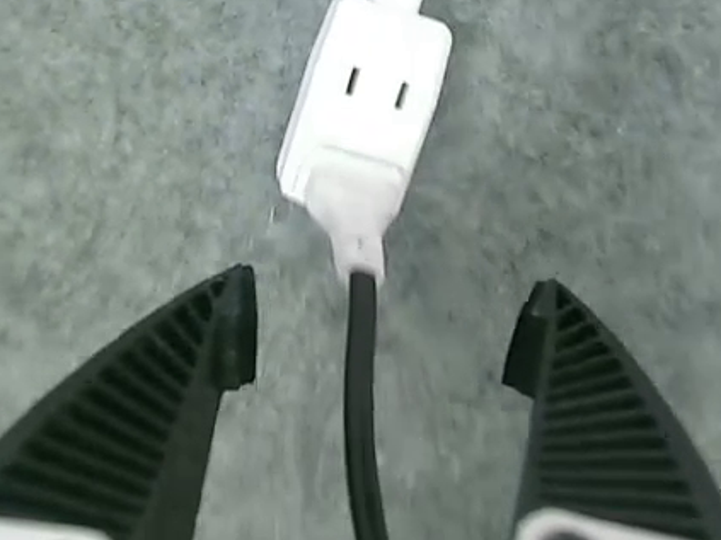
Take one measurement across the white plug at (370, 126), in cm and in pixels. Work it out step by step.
Actual span ≈ 3.0 cm
Edges: (297, 104), (421, 142)
Apparent span = √((421 - 297)² + (142 - 104)²) = 130 px
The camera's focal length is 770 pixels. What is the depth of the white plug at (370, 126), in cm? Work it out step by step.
Depth = focal length · actual span / apparent span = 770 · 3.0 / 130 = 17.8 cm
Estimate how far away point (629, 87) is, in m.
0.221
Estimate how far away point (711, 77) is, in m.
0.226
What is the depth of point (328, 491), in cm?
20.2
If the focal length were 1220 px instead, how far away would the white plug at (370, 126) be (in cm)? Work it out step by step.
Depth = focal length · actual span / apparent span = 1220 · 3.0 / 130 = 28.2 cm
